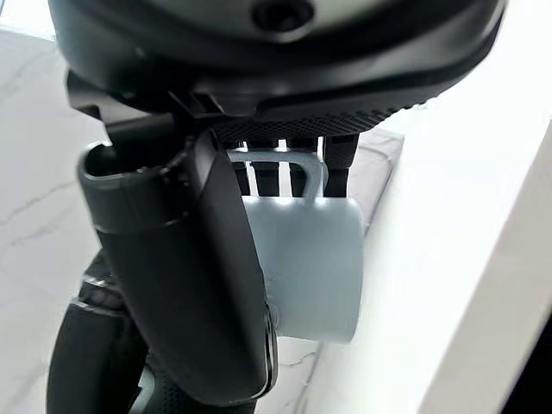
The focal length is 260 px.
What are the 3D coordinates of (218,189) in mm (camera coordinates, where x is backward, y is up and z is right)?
(-63, 6, -14)

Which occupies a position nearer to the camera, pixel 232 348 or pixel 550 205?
pixel 232 348

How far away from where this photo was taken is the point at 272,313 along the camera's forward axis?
4.68 inches

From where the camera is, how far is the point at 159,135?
53 mm

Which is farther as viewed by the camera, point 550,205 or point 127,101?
point 550,205

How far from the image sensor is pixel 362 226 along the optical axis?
13.6 centimetres

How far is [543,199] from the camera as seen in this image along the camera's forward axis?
6.09 inches

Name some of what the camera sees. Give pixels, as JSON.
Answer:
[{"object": "handle", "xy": [285, 165]}]

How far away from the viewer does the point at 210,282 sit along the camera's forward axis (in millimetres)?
63

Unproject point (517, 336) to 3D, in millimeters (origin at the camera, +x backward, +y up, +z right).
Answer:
(-151, -71, 142)

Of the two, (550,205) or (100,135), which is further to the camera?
(100,135)

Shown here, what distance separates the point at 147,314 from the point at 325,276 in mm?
87

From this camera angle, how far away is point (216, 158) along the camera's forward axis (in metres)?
0.06

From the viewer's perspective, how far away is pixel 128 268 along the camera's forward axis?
6.1 centimetres

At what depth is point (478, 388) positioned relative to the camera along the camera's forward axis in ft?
0.53

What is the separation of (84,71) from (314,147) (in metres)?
0.10

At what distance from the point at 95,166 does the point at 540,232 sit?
0.718ft

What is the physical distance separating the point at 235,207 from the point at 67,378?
104 millimetres
